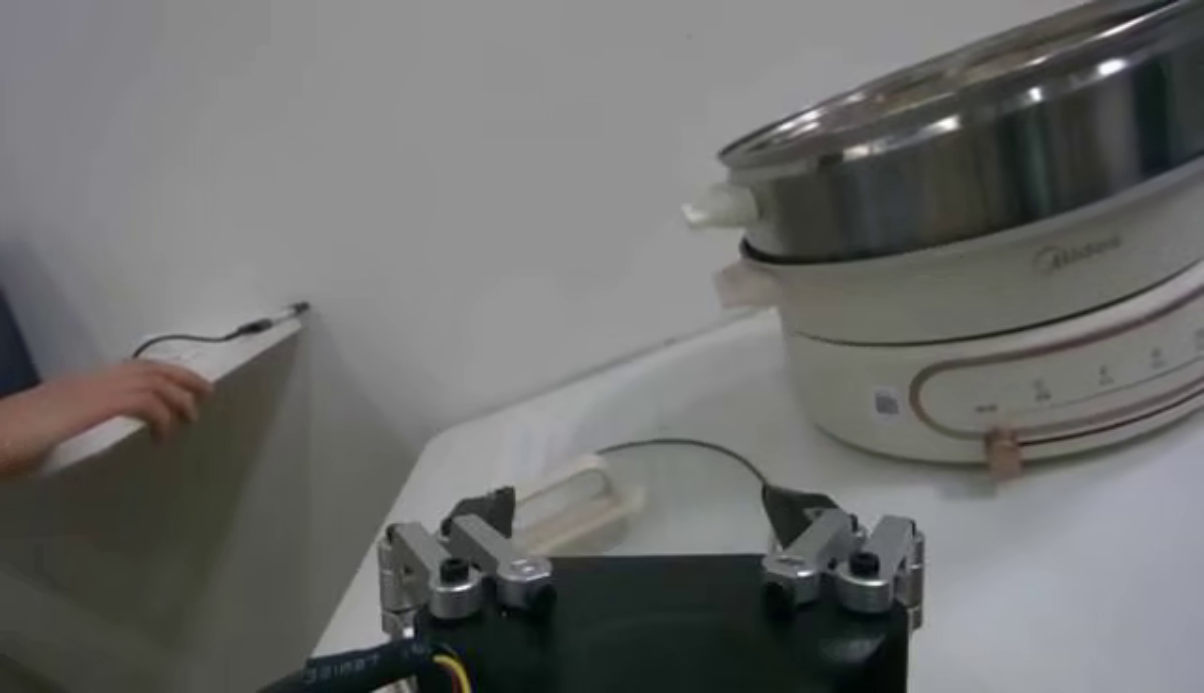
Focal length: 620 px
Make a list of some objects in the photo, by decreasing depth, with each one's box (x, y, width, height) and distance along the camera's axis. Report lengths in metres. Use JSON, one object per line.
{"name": "beige plastic handle", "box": [713, 260, 68, 49], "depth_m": 0.439}
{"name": "beige plastic handle", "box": [681, 183, 79, 47], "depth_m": 0.413}
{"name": "white electric cooker", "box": [685, 0, 519, 469], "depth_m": 0.306}
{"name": "stainless steel steamer pot", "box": [721, 0, 483, 264], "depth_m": 0.276}

